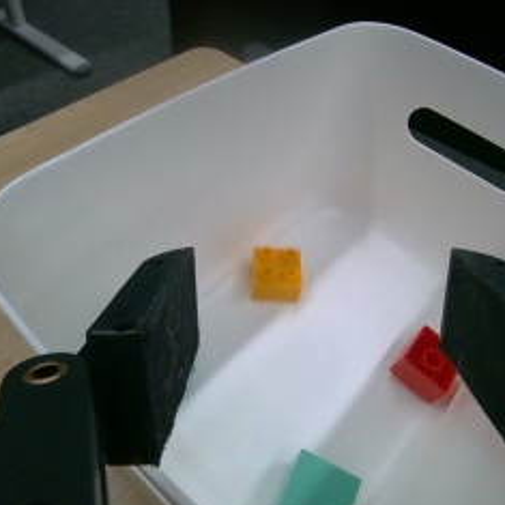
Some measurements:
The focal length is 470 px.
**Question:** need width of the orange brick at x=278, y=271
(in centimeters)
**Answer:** Close to 3.2 centimeters.

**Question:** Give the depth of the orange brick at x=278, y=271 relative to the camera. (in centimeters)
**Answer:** Roughly 30.5 centimeters from the viewpoint.

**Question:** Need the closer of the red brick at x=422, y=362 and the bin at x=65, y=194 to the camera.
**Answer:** The bin is nearer the lens.

